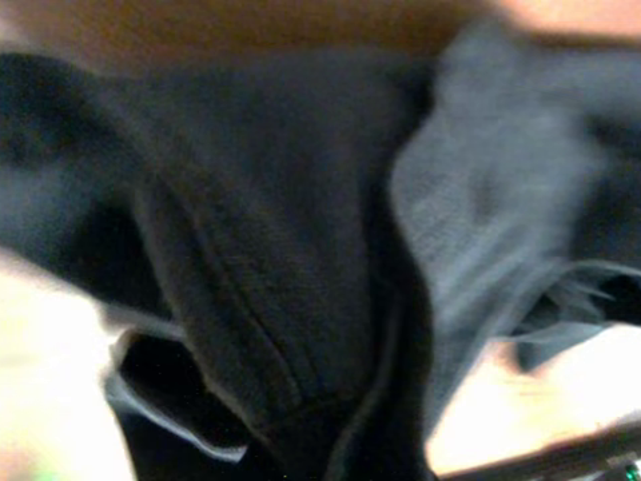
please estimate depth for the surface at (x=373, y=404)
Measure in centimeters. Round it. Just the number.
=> 8
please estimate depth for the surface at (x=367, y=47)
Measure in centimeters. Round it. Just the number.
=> 12
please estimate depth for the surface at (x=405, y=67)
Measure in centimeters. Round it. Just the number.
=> 12
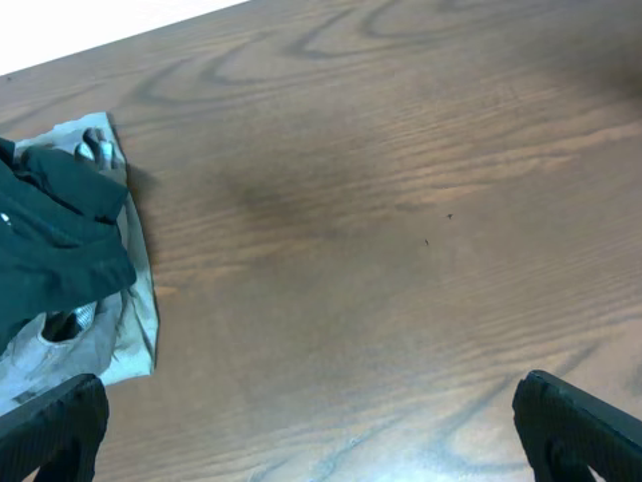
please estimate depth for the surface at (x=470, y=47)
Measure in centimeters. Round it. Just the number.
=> 52
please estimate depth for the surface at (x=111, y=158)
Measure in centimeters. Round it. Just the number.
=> 47
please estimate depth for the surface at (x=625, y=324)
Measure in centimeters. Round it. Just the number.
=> 41
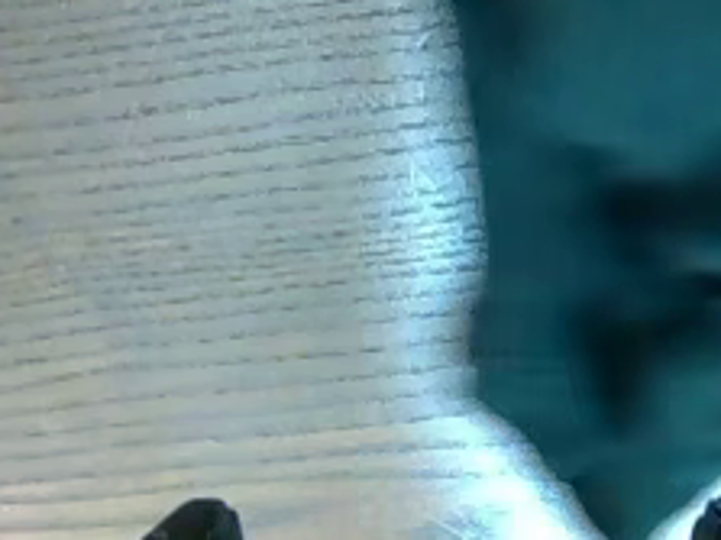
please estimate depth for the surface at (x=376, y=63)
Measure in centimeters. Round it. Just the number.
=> 17
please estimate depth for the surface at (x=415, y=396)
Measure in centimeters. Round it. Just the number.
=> 22
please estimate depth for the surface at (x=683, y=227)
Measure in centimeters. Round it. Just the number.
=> 19
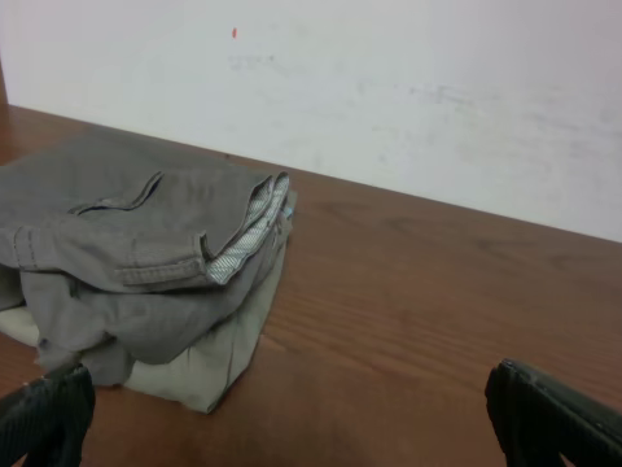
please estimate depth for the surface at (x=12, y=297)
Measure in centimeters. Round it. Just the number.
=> 28
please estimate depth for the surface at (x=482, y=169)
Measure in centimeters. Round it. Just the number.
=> 59
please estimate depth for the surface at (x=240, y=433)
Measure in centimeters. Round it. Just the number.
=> 26
